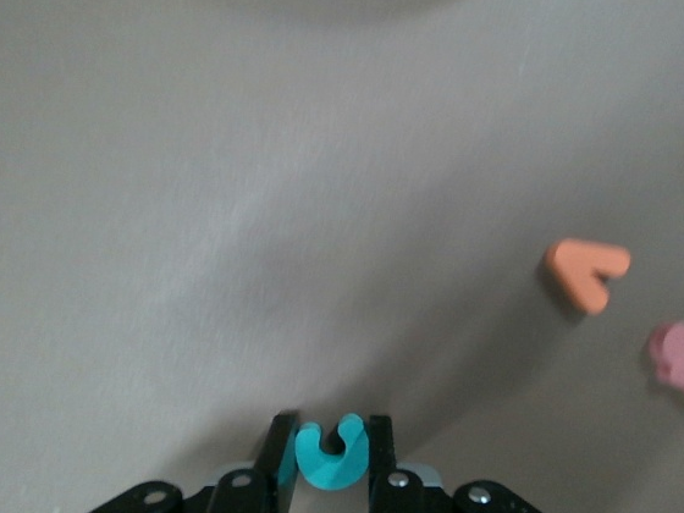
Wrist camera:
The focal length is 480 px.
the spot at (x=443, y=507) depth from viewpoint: 4.4 inches
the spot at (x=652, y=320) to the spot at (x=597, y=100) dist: 3.1 inches
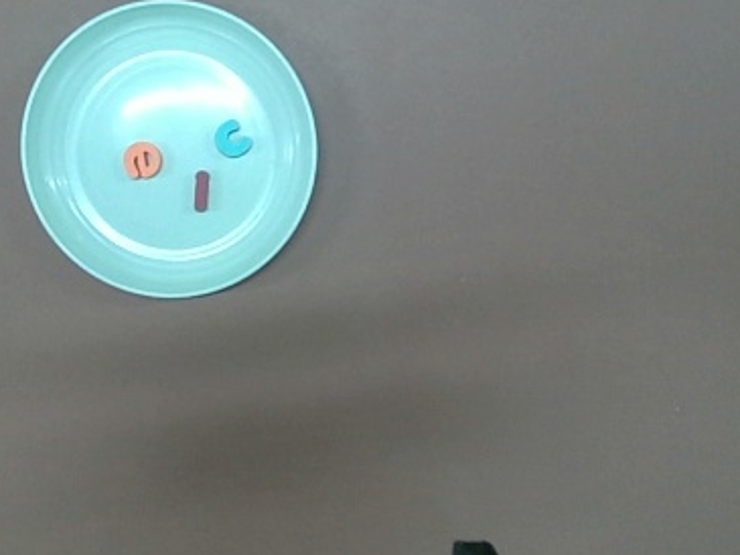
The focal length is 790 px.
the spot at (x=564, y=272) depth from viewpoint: 22.8 inches
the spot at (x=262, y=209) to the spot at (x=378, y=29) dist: 5.8 inches
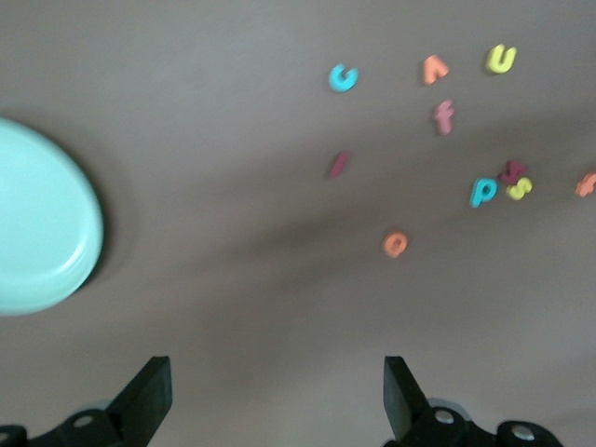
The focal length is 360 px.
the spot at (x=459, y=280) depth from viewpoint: 17.7 inches
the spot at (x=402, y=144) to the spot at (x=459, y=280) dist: 7.4 inches
